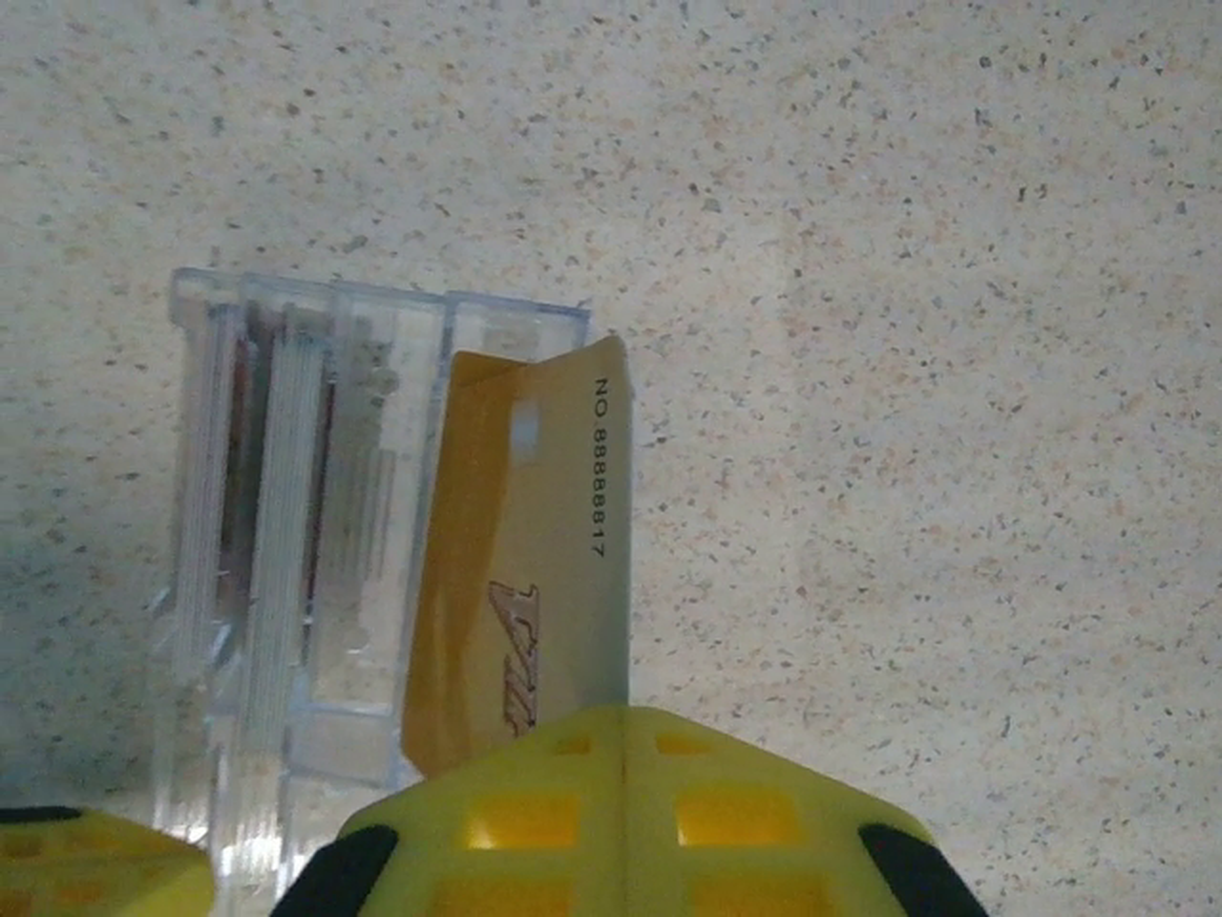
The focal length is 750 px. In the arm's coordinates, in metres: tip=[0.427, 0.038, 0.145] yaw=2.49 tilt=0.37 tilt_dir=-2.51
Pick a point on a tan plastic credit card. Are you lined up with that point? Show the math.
Tan plastic credit card: pixel (520, 640)
Spot straight below the gripper: (573, 533)
Error right in the image ≈ -0.013 m
Error up in the image ≈ 0.002 m
Image right, in the arm's axes = (cos(yaw), sin(yaw)) = (cos(2.49), sin(2.49)) = (-0.795, 0.606)
Image up, in the arm's axes = (-sin(yaw), cos(yaw)) = (-0.606, -0.795)
Move = error right × image right + error up × image up = -0.013 × (-0.795, 0.606) + 0.002 × (-0.606, -0.795) = (0.009, -0.009) m
New position = tip + move = (0.427, 0.038) + (0.009, -0.009) = (0.436, 0.029) m
Length of the move = √(0.009² + (-0.009)²) = 0.013 m
Lined up (within 0.02 m)? 0.013 < 0.02, so yes
